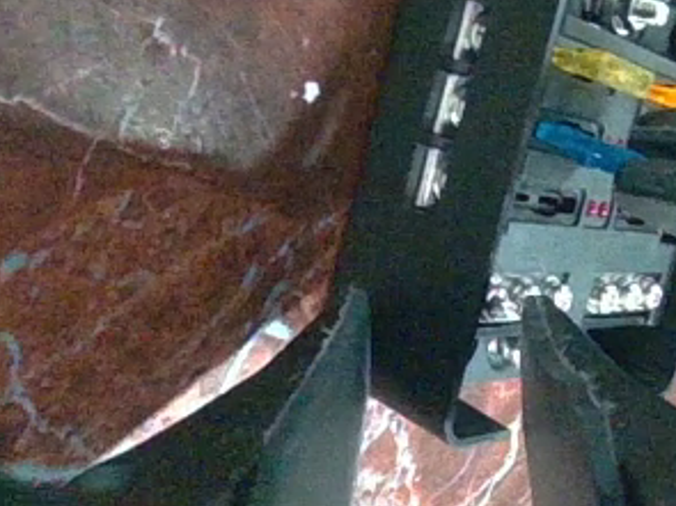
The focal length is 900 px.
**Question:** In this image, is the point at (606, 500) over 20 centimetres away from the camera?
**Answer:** no

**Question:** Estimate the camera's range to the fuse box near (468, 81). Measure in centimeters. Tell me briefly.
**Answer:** The depth of the fuse box near (468, 81) is 14.0 centimetres.

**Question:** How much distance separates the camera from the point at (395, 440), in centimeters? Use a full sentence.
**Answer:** The camera is separated from the point at (395, 440) by 18.8 centimetres.

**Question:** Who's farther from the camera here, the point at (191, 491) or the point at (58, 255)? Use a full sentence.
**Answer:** Of the point at (191, 491) and the point at (58, 255), the one farther from the camera is the point at (58, 255).

